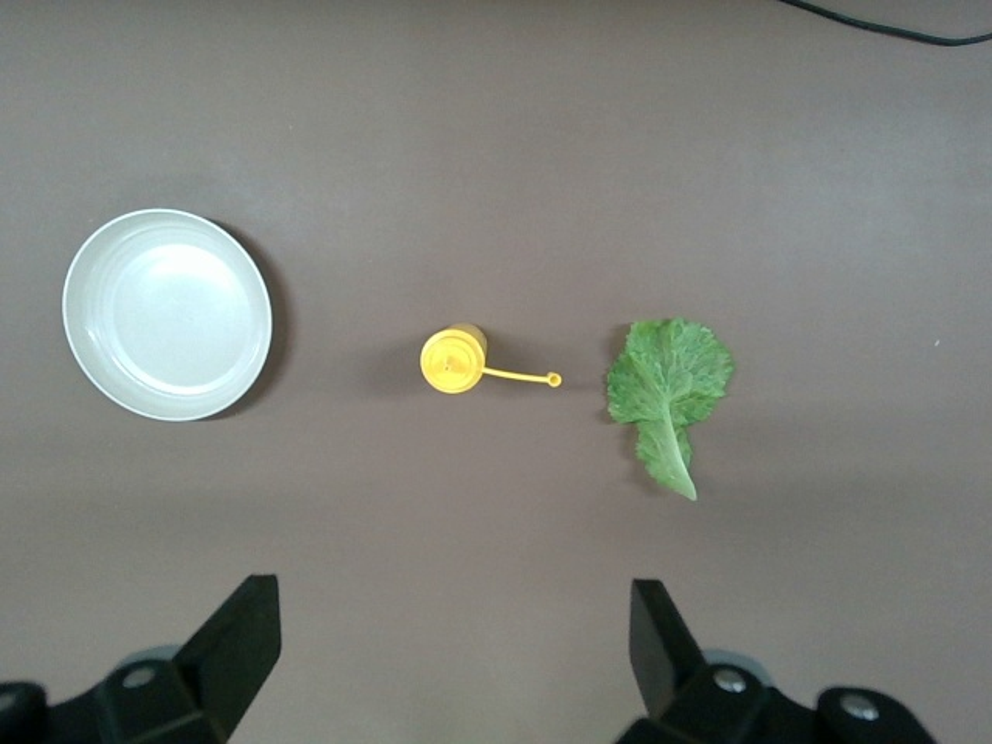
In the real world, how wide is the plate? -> 19.8 cm.
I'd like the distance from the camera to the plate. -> 57.6 cm.
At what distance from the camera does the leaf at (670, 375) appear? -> 56.5 cm.
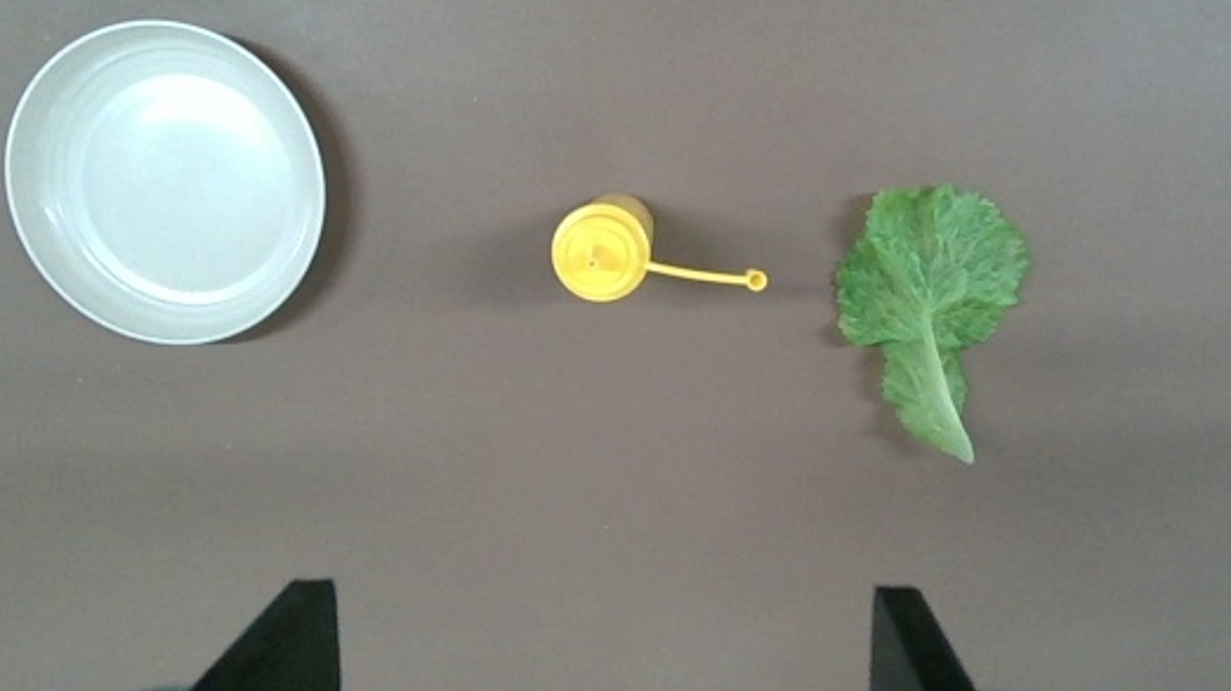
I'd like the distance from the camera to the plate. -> 57.5 cm.
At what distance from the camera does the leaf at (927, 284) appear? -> 56.2 cm.
